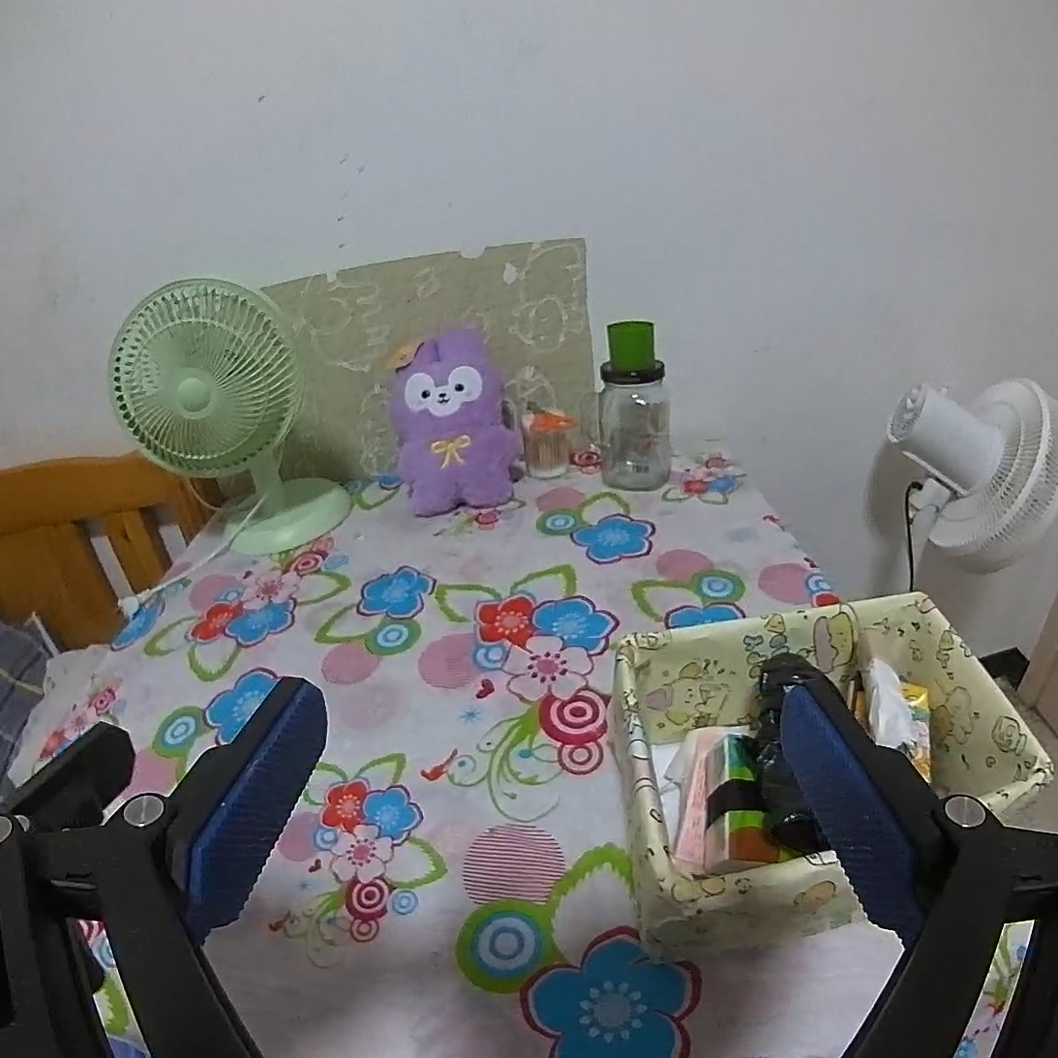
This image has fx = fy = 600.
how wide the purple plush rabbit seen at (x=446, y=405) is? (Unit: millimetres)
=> I'd estimate 127 millimetres.
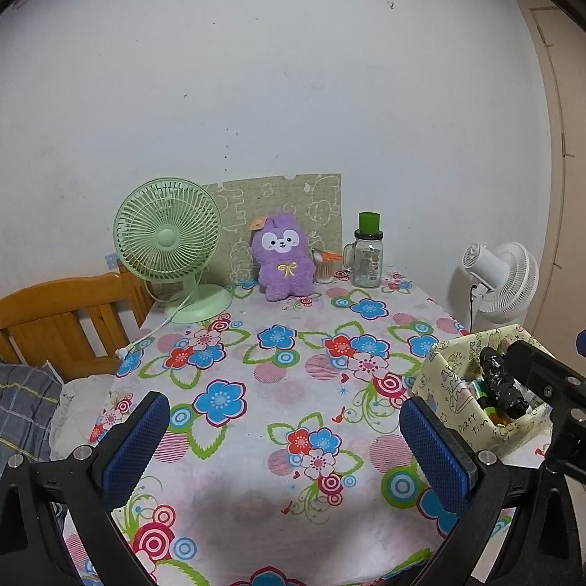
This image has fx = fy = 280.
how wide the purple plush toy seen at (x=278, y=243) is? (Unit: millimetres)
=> I'd estimate 124 millimetres.
